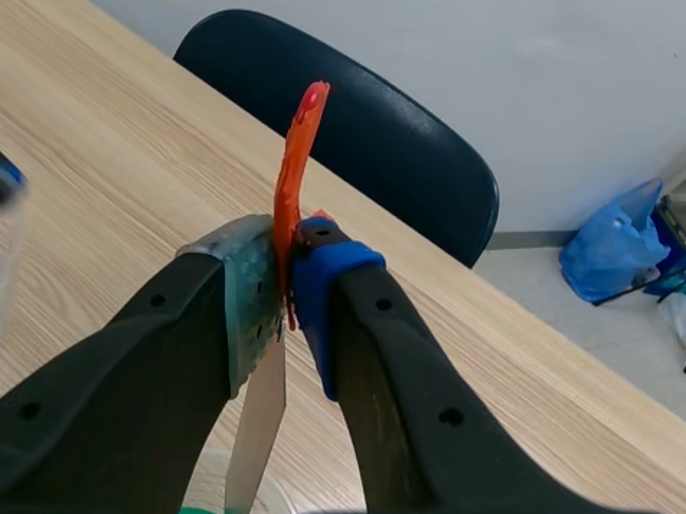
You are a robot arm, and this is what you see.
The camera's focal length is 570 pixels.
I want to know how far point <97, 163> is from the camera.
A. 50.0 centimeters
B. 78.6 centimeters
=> A. 50.0 centimeters
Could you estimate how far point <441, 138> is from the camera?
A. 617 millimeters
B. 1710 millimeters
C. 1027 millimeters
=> A. 617 millimeters
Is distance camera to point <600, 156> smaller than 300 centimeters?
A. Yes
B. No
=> A. Yes
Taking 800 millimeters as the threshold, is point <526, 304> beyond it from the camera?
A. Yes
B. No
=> A. Yes
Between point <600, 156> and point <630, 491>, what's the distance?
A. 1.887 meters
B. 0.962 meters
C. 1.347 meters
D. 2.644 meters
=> C. 1.347 meters
